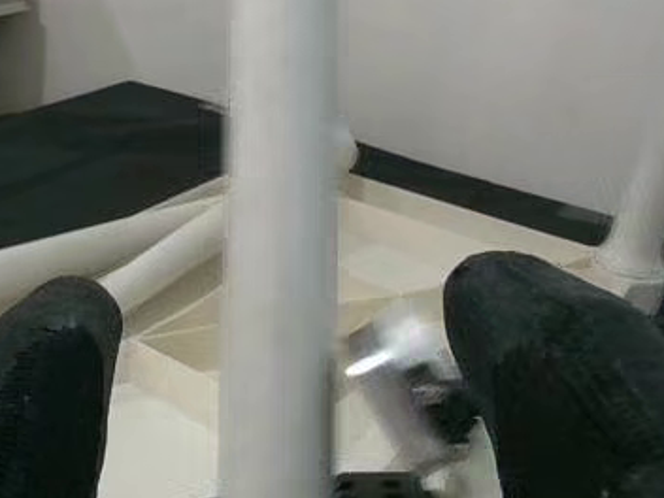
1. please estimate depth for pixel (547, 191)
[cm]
81.6 centimeters.
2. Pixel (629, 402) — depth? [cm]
6.9 centimeters.
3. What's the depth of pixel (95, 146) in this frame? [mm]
824 millimeters.
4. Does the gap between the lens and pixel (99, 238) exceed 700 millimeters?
No.
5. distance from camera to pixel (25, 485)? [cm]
6.4 centimeters.
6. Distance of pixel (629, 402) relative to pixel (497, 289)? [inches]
1.0 inches.
